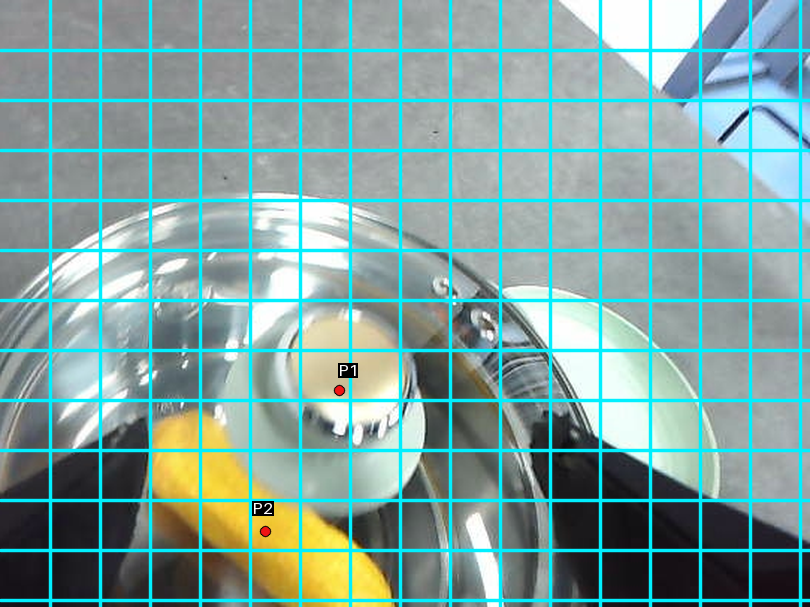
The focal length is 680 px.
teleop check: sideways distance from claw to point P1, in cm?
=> 0.1cm to the left
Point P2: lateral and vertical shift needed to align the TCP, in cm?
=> 3.2cm to the left, 11.6cm down
